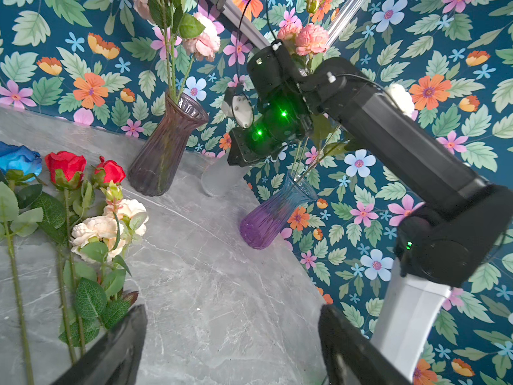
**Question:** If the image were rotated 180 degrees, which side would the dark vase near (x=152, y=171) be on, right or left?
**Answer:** right

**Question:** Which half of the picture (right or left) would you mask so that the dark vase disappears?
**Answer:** left

